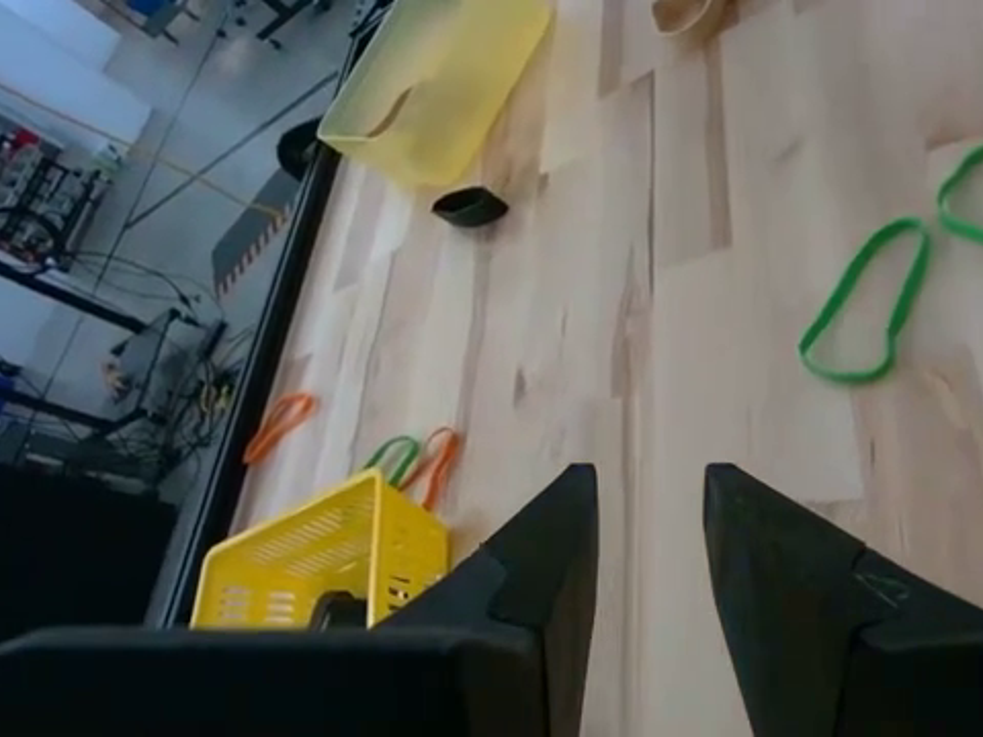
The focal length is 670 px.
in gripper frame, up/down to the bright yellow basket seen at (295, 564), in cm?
17.4 centimetres down
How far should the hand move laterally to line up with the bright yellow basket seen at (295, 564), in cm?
17.9 centimetres to the left
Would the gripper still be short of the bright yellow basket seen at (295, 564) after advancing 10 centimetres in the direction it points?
Yes
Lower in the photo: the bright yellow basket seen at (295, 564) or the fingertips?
The bright yellow basket seen at (295, 564)
